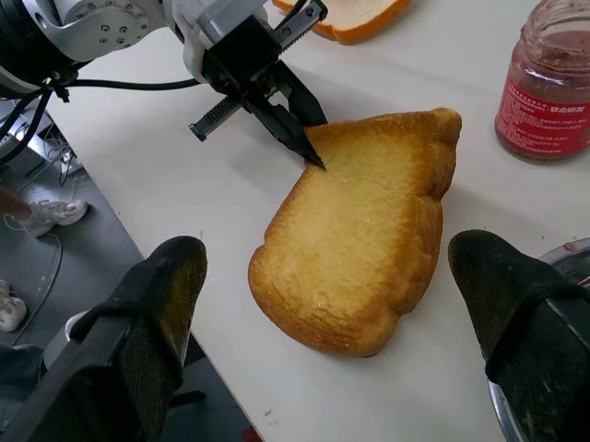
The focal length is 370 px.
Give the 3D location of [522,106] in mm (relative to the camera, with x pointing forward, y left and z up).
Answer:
(204, -131, 65)

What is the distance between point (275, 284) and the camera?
0.687 ft

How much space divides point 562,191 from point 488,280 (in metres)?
0.182

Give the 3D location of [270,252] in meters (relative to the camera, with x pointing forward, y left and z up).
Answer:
(0.220, 0.012, -0.018)

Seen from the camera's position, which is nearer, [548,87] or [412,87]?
[548,87]

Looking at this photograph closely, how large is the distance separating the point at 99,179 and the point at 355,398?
29.4 centimetres

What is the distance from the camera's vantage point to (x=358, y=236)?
7.87 inches

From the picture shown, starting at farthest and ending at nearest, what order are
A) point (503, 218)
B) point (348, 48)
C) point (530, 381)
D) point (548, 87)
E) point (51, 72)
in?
point (348, 48) → point (51, 72) → point (503, 218) → point (548, 87) → point (530, 381)

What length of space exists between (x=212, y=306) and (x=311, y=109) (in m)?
0.150

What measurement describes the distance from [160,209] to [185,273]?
0.760 feet

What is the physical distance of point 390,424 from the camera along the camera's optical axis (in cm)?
18.1

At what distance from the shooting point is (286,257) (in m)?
0.213

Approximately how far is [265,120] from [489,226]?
15.3cm

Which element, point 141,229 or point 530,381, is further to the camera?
point 141,229

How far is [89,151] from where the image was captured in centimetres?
36.9

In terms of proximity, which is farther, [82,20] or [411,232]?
[82,20]

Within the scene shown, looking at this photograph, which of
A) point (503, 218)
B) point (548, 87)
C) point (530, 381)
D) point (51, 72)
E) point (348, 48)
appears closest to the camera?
point (530, 381)

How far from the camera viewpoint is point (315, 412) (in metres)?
0.193

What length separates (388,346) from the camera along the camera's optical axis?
196mm

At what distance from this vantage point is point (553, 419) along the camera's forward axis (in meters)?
0.061

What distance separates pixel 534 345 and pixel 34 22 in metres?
0.326

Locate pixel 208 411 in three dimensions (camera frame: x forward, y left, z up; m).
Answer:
(0.891, 0.200, -0.465)

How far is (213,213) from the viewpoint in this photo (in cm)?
28.2
